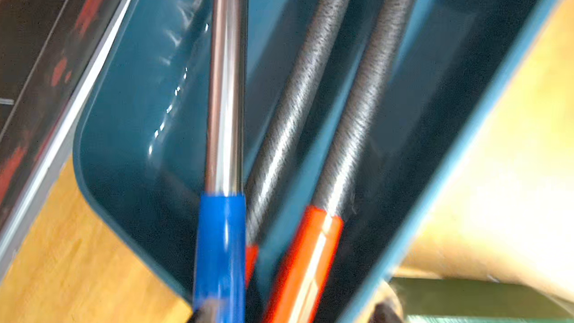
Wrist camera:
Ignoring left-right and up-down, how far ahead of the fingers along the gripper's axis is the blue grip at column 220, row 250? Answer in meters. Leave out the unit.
0.054
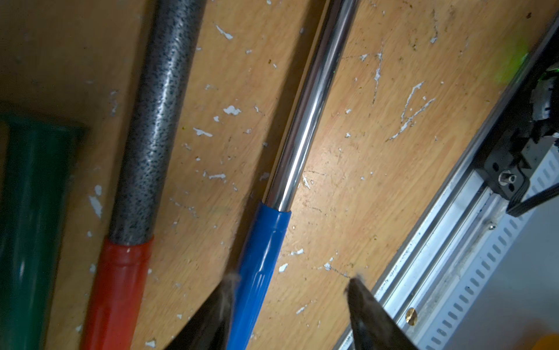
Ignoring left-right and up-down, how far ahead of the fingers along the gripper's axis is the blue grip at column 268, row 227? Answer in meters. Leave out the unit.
0.045
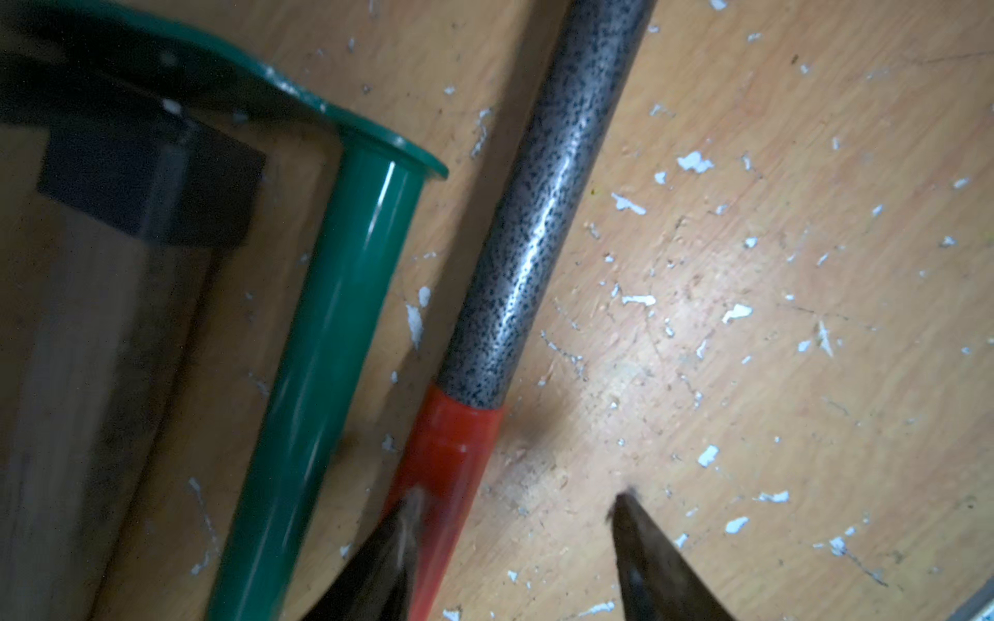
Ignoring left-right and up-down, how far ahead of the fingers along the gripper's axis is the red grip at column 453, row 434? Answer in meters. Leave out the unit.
0.010
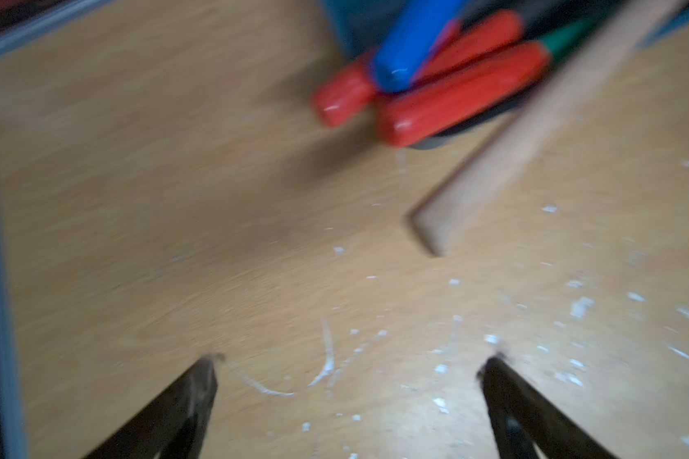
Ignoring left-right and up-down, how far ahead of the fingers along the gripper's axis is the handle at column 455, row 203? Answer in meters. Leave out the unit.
0.058
